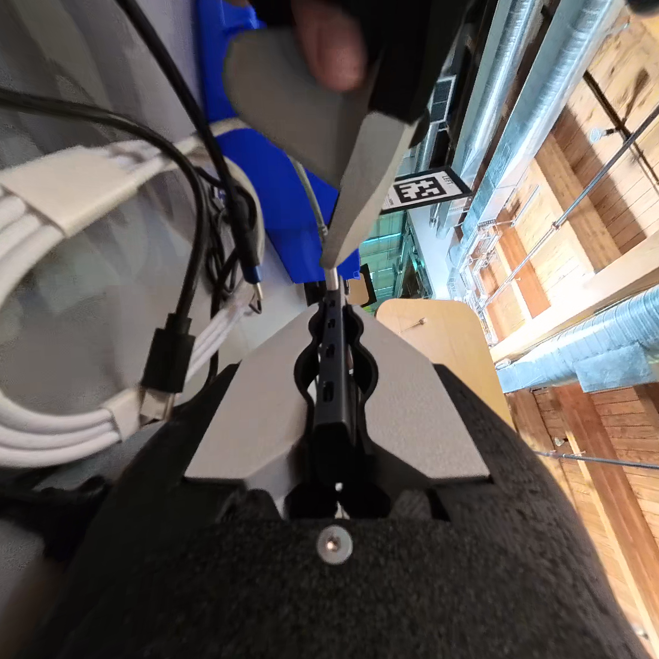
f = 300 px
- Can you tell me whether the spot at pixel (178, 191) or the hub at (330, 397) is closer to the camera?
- the hub at (330, 397)
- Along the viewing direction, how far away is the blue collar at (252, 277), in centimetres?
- 11 cm
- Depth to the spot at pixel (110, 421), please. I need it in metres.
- 0.08 m
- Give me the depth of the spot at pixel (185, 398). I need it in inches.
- 5 in
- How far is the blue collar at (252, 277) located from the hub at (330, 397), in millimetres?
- 59 mm
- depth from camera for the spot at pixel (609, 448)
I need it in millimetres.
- 3394 mm
